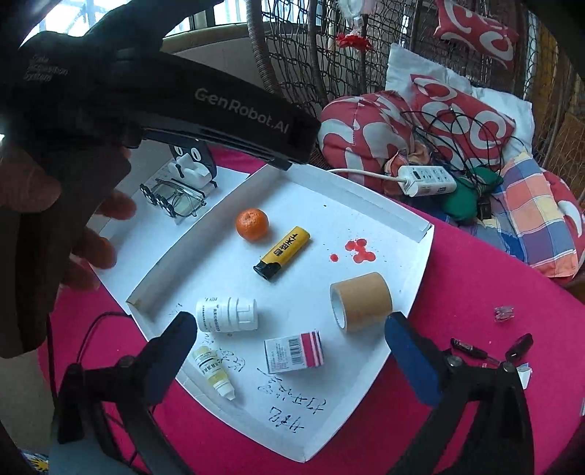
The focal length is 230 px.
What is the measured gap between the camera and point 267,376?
201mm

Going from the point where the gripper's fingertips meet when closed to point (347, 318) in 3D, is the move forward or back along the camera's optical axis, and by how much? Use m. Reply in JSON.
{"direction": "forward", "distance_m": 0.062}

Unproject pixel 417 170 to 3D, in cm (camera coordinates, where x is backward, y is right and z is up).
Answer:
(-33.3, 22.2, 13.4)

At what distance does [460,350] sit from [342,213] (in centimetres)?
24.8

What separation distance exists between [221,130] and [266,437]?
22.8cm

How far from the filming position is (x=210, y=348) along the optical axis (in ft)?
0.71

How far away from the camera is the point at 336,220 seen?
1.019 ft

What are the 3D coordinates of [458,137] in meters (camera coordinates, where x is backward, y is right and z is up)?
(-0.466, 0.493, 0.319)

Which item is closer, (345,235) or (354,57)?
(345,235)

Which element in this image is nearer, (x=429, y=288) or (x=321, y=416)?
(x=321, y=416)

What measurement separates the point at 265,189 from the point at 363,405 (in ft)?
1.05

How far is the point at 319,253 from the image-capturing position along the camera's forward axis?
0.923 feet

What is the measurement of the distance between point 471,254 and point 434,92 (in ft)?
1.71

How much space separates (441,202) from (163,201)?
0.49 meters

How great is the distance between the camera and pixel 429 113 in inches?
18.54

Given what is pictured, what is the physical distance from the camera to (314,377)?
0.20 meters

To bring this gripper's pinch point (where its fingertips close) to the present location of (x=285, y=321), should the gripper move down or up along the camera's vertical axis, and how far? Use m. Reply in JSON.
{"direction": "down", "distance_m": 0.045}

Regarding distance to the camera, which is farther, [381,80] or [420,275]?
[381,80]

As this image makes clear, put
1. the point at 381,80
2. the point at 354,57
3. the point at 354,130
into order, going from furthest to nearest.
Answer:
the point at 381,80
the point at 354,57
the point at 354,130

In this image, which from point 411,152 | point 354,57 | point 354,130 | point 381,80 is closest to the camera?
point 354,130

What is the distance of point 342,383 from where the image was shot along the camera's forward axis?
0.19 meters

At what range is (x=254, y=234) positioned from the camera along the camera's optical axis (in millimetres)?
280

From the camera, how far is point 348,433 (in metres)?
0.16

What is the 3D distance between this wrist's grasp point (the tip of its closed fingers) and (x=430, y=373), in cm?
8.5

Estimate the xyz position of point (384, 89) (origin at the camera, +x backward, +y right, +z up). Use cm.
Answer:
(-55.1, 30.3, 50.8)

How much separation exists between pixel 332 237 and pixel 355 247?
3.3 cm

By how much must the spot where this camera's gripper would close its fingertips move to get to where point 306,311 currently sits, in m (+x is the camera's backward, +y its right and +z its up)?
(-0.111, 0.016, -0.035)
